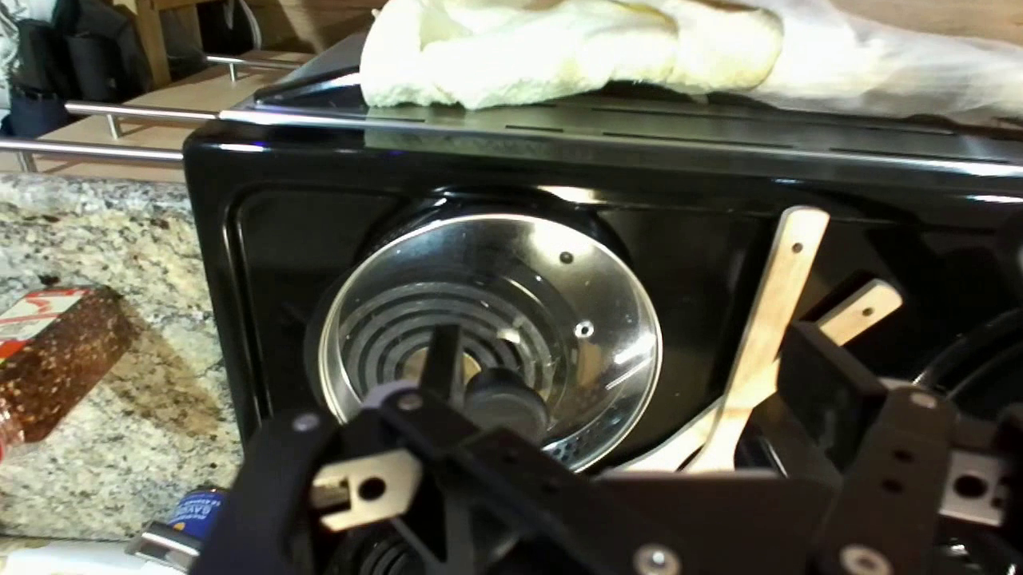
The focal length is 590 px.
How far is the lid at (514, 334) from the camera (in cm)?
35.6
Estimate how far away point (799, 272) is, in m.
0.352
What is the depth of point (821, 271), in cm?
36.9
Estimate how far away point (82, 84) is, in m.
0.690
